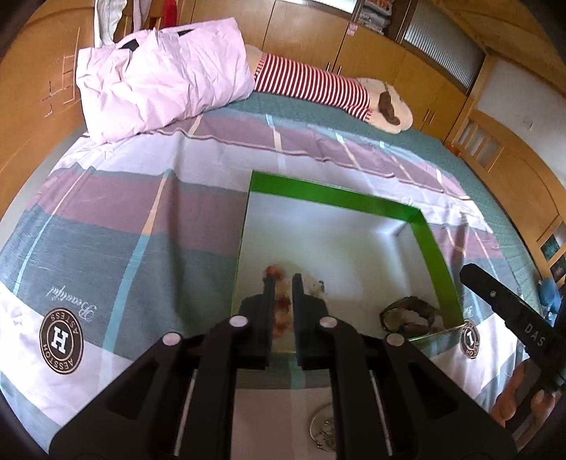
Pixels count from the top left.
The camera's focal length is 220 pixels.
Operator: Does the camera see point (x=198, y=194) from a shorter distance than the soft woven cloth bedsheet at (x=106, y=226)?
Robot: No.
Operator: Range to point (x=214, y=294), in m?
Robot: Around 0.223 metres.
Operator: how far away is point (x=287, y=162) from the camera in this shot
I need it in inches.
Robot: The depth is 17.0 inches.
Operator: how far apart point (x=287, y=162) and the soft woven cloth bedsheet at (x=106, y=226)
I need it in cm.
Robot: approx 35.0 centimetres
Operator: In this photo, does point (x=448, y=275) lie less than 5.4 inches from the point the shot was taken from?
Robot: No.
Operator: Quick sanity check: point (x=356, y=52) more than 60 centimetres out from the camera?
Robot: Yes.
